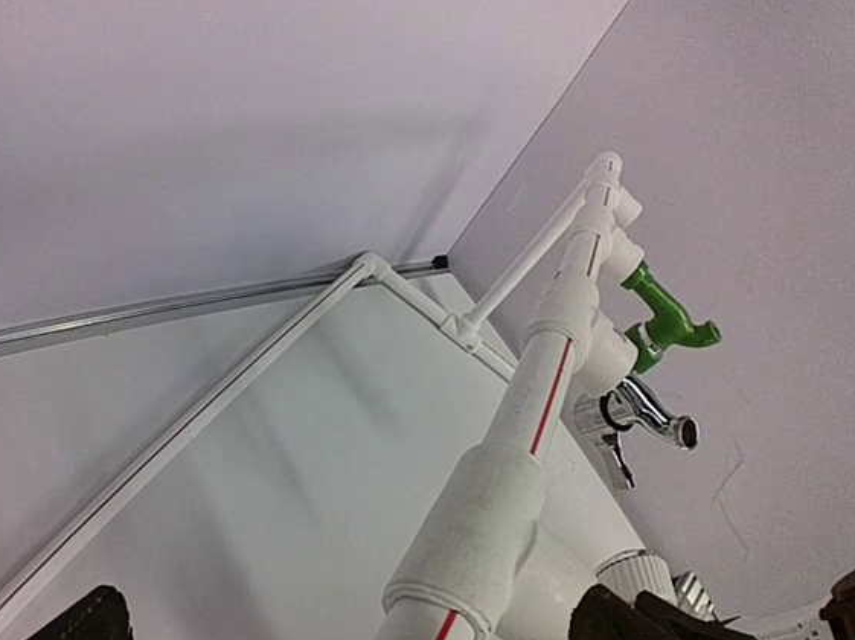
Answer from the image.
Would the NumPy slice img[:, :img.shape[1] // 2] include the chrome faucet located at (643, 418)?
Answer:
no
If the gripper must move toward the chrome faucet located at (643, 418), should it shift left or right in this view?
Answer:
right
